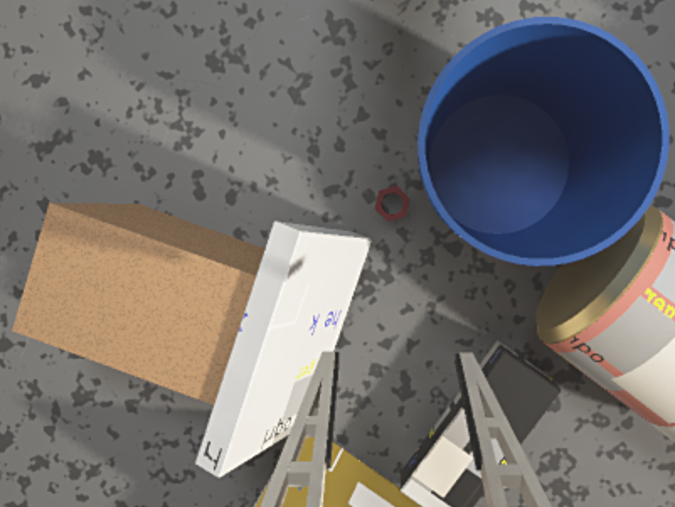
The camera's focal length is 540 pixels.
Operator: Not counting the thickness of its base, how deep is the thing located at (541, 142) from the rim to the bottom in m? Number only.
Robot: 0.091
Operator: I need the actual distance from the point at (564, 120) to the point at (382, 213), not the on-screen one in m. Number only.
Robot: 0.097
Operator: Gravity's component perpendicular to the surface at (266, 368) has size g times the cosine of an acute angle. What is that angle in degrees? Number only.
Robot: 73
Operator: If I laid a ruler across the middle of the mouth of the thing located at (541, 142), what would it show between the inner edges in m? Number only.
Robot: 0.077
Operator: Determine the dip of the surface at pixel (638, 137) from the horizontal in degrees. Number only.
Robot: 89
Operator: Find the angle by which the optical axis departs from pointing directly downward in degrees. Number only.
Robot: 9
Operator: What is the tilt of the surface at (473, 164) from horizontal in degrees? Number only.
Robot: 0
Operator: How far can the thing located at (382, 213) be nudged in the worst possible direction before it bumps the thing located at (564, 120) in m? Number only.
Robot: 0.010
